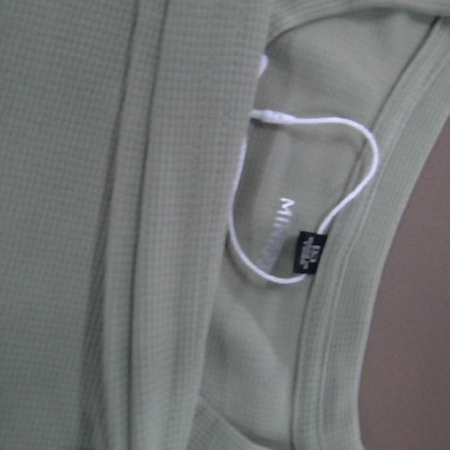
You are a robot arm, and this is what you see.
(1) Would the centre of the photo get closer to the fabric at (77, 309) if the fabric at (77, 309) were nudged slightly rightward?
Solution: Yes
(2) Which way should the gripper drift, left or right, to bump into the fabric at (77, 309)?
Solution: Left
